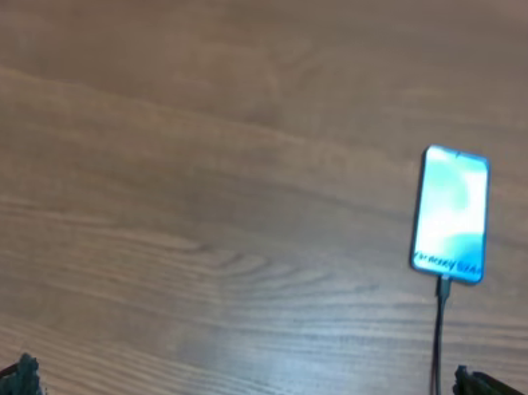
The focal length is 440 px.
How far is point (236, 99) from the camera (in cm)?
53.4
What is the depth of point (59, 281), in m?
0.433
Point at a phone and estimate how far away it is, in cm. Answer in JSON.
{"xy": [448, 243], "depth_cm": 46.7}
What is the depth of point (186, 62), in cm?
55.3
